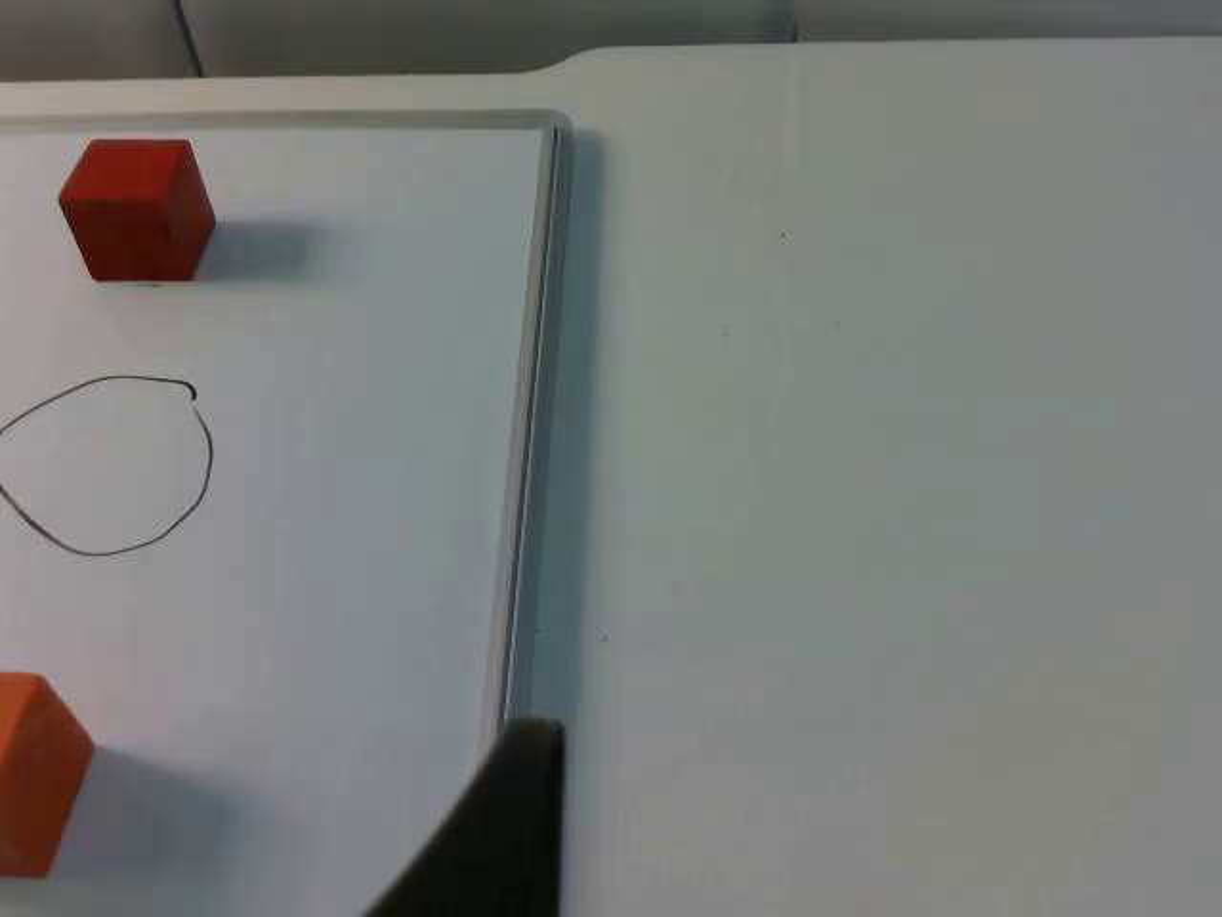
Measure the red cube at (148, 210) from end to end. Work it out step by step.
Physical size ≈ 7.1 cm
Endpoints: (63, 210), (212, 210)
Size in pixels = 212 - 63 = 149 px
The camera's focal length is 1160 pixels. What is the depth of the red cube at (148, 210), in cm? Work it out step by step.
Depth = focal length · physical size / size in pixels = 1160 · 7.1 / 149 = 55.3 cm
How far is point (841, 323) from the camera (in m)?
0.55
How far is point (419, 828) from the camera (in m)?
0.39
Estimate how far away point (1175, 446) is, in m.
0.49
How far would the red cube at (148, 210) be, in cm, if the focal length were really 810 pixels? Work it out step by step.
Depth = focal length · physical size / size in pixels = 810 · 7.1 / 149 = 38.6 cm
